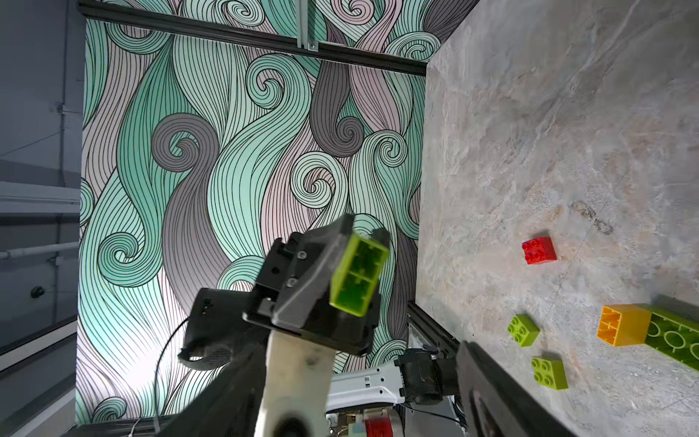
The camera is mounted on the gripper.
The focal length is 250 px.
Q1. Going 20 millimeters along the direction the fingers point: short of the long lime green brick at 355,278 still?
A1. Yes

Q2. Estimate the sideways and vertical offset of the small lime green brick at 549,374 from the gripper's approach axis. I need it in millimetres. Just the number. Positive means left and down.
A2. (-258, 237)

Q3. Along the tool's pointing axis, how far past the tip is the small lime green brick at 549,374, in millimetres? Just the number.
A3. 146

